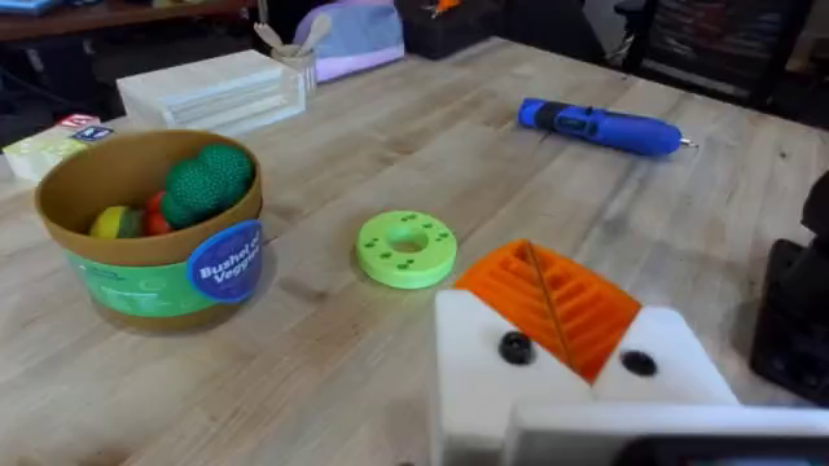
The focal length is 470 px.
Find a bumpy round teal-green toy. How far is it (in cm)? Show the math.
Position in the image: (207, 181)
Opposite edges: (161, 208), (249, 158)
Size in pixels = √((249 - 161)² + (208 - 158)²) = 101 px
True size ≈ 7.0 cm
Depth = focal length × true size / size in pixels = 470 × 7.0 / 101 = 32.6 cm
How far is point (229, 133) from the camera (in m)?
0.588
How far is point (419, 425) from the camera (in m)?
0.309
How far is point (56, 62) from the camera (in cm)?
129.2
